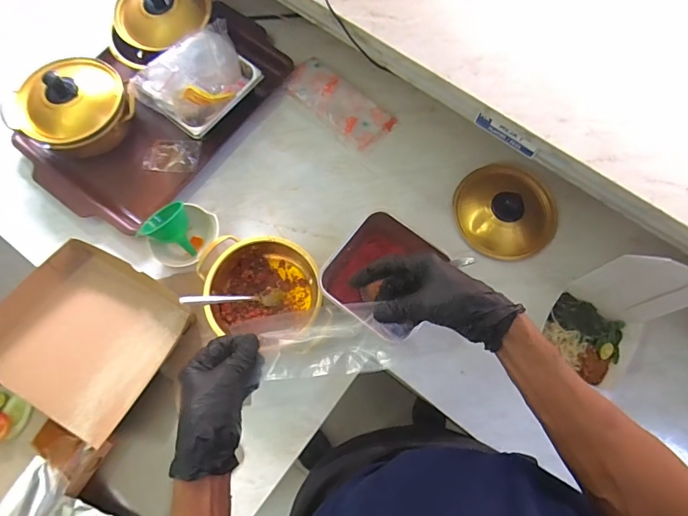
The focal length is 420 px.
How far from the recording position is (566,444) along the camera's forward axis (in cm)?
35.7

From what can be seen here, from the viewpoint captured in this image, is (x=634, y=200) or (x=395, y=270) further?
(x=634, y=200)

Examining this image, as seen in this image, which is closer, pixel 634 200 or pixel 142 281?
pixel 634 200

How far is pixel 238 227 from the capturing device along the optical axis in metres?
0.734

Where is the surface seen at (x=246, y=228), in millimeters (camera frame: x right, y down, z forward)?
(-171, -52, 734)

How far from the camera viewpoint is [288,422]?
25.53 inches

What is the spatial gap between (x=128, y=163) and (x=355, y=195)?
16.93 inches

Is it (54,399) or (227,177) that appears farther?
(227,177)

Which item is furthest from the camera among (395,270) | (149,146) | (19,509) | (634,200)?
(149,146)

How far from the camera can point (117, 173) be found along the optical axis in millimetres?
773

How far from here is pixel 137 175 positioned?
76.6cm

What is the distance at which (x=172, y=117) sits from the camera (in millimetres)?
720

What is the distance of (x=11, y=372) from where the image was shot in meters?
0.620

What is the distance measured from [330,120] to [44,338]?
0.589 m

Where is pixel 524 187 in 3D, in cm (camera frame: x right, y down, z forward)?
(31.6, -12.4, 73.3)

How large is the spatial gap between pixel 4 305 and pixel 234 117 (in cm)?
48.2

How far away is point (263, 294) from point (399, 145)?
368 mm

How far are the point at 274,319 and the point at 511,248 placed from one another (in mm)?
427

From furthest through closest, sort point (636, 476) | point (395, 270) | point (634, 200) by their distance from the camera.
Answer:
point (634, 200)
point (395, 270)
point (636, 476)

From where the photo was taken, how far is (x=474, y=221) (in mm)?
726

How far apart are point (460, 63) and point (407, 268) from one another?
320mm

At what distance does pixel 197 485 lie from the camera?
0.368m

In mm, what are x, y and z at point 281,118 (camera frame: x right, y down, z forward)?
(-118, -261, 788)
